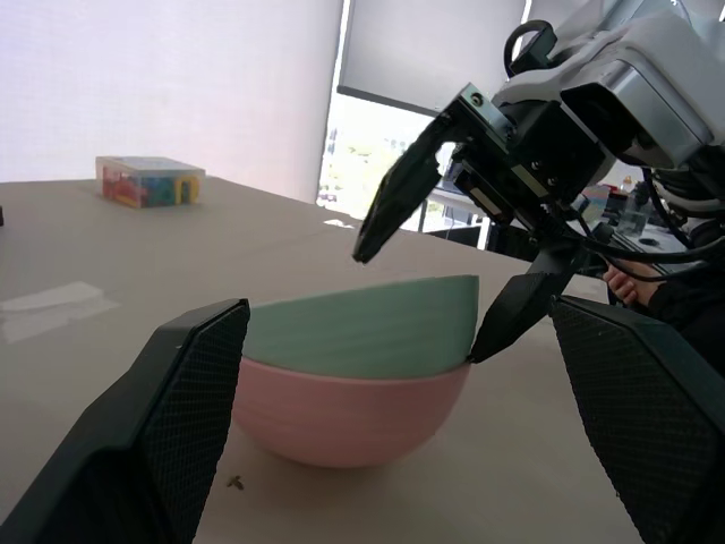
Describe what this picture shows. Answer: A robot arm's gripper reaches toward a green bowl nested in a pink one on a table, with another gripper's dark fingers in the foreground and a clear box of colourful items behind.
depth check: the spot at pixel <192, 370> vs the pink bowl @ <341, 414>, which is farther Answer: pink bowl @ <341, 414>
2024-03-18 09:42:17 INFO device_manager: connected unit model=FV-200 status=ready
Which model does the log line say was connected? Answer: The log line says the connected model was FV-200.
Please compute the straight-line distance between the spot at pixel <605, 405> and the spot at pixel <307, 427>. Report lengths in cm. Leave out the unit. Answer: 12.1
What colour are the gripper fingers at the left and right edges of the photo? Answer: Black
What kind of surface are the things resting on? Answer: They are resting on a plain, light-coloured tabletop.
